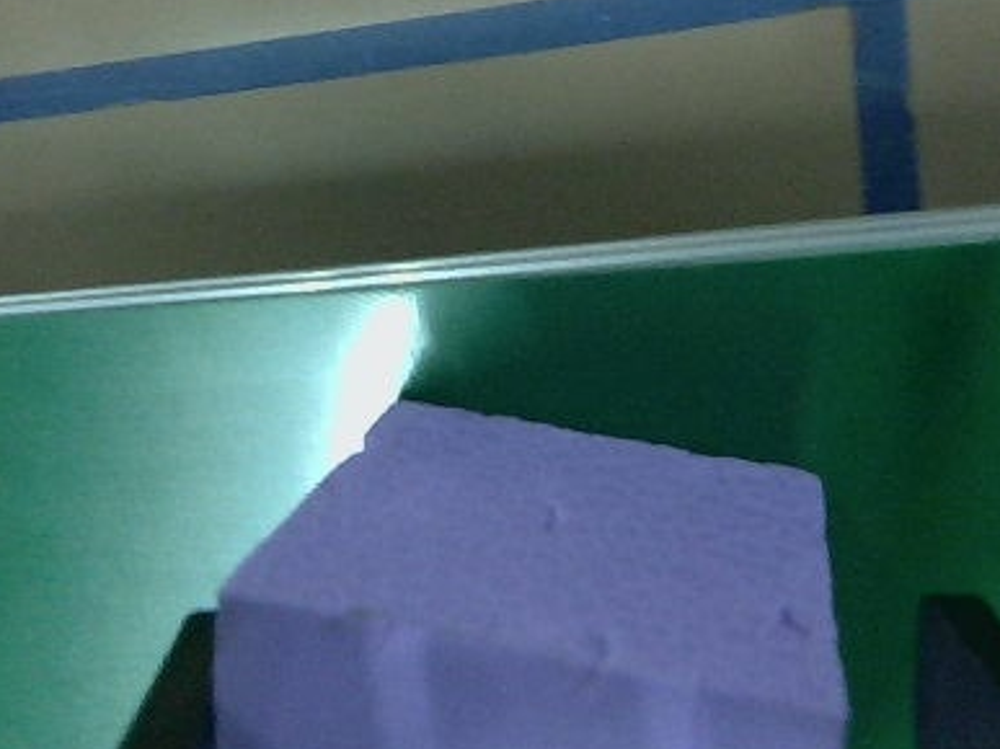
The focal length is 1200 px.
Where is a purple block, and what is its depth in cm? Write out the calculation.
Position in the image: (512, 621)
Edges: (220, 614), (833, 614)
Span in the image = 833 − 220 = 613 px
Physical span ≈ 6.7 cm
Depth = focal length × physical span / span in the image = 1200 × 6.7 / 613 = 13.1 cm
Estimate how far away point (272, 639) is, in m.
0.128
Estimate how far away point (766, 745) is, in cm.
11.9
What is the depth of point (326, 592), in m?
0.130
